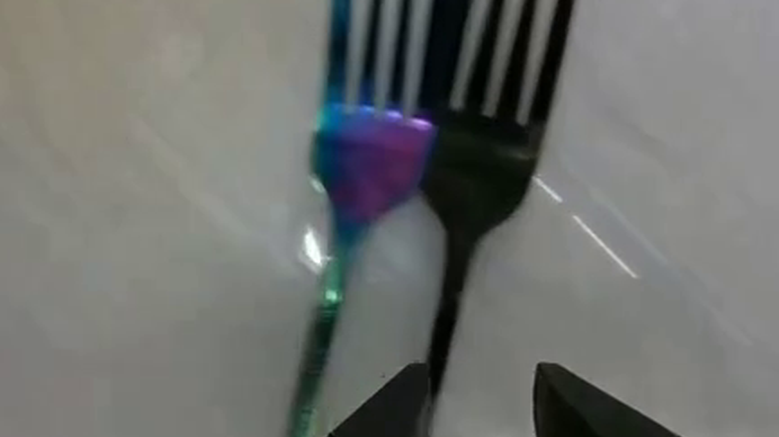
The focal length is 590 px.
When handing tools across in bottom-to-top image order, which of the teal fork at pixel (349, 175) or the black fork at pixel (488, 101) passes over first?
Answer:
The teal fork.
Suppose a detector swapped the horizontal pixel positions of the black fork at pixel (488, 101) and the teal fork at pixel (349, 175), with x growing rightward. Would the x-value it gives the teal fork at pixel (349, 175) be too small or too large?
Answer:
Too large.
Poking the black fork at pixel (488, 101) so it drifts away from the teal fork at pixel (349, 175): left or right side, as the camera sees it?
Answer:
Left.
Suppose the image is mirrored top-to-bottom; is the teal fork at pixel (349, 175) then positioned lower in it than the black fork at pixel (488, 101)?
Answer:
No.
